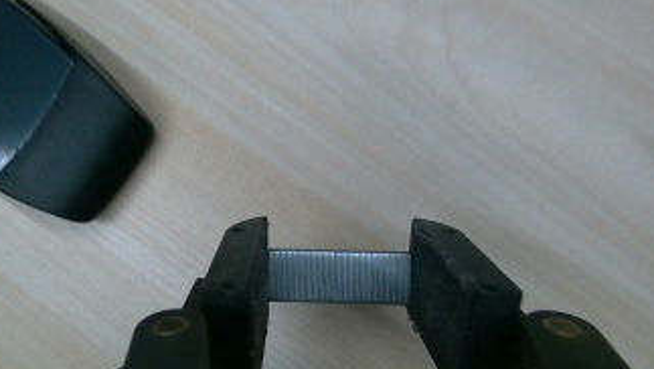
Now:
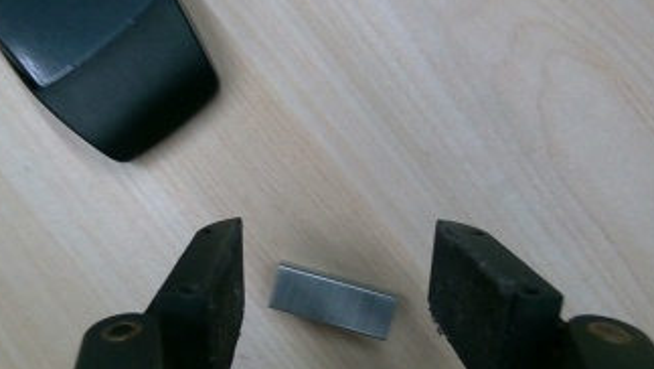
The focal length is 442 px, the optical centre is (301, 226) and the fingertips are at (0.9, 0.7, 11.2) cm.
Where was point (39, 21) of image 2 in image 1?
out of view
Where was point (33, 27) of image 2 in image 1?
out of view
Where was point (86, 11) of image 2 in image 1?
[14, 99]
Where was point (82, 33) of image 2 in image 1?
[16, 119]
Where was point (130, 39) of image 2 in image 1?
[60, 112]
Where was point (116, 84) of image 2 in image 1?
[59, 154]
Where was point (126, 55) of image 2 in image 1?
[61, 127]
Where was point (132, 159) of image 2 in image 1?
[96, 216]
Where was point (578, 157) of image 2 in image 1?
[499, 96]
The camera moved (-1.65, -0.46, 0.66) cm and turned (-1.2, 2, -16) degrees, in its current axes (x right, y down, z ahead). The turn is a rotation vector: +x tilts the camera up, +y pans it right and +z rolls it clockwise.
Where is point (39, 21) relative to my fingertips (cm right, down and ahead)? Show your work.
Same point in image 1: out of view, so can't triangulate
Depth ≈ 11.9 cm
Right of the camera = (x − centre x) × depth ÷ focal length = (39 − 301) × 11.9 ÷ 442 = -7.1 cm
Down from the camera = (y − centre y) × depth ÷ focal length = (21 − 226) × 11.9 ÷ 442 = -5.5 cm
From the fingertips = (right, down, depth) − fingertips = (-7.1, -5.5, 11.9) − (0.9, 0.7, 11.2) = (-8.0, -6.2, 0.7) cm
Between the fingers? no
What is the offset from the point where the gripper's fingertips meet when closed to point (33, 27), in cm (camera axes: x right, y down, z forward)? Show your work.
Same point in image 1: out of view, so can't triangulate
Depth ≈ 11.9 cm
Right of the camera = (x − centre x) × depth ÷ focal length = (33 − 301) × 11.9 ÷ 442 = -7.2 cm
Down from the camera = (y − centre y) × depth ÷ focal length = (27 − 226) × 11.9 ÷ 442 = -5.4 cm
From the fingertips = (right, down, depth) − fingertips = (-7.2, -5.4, 11.9) − (0.9, 0.7, 11.2) = (-8.1, -6.1, 0.7) cm
Between the fingers? no
